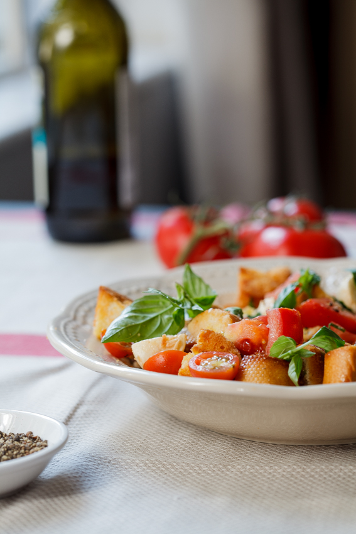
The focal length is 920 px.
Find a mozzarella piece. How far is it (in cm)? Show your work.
Position in the image: (157, 346)
Opposite edges: (133, 354), (186, 338)
Size in the image = sqrt((186 - 133)**2 + (354 - 338)**2) = 55 px
Real size ~ 3.2 cm
Depth = focal length * real size / size in the image = 920 * 3.2 / 55 = 53.5 cm
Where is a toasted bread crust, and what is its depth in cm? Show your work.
Position in the image: (264, 370)
Opposite edges: (240, 367), (287, 374)
Size in the image = sqrt((287 - 240)**2 + (374 - 367)**2) = 48 px
Real size ~ 2.6 cm
Depth = focal length * real size / size in the image = 920 * 2.6 / 48 = 49.8 cm
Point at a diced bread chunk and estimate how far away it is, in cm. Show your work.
Position in the image: (208, 347)
Opposite edges: (178, 371), (226, 338)
Size in the image = sqrt((226 - 178)**2 + (371 - 338)**2) = 58 px
Real size ~ 3.2 cm
Depth = focal length * real size / size in the image = 920 * 3.2 / 58 = 50.8 cm
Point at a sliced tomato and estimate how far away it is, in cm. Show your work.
Position in the image: (215, 365)
Opposite edges: (189, 365), (238, 365)
Size in the image = 238 - 189 = 49 px
Real size ~ 2.6 cm
Depth = focal length * real size / size in the image = 920 * 2.6 / 49 = 48.8 cm
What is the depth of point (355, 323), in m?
0.590
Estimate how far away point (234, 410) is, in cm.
49.2
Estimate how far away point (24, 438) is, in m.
0.484
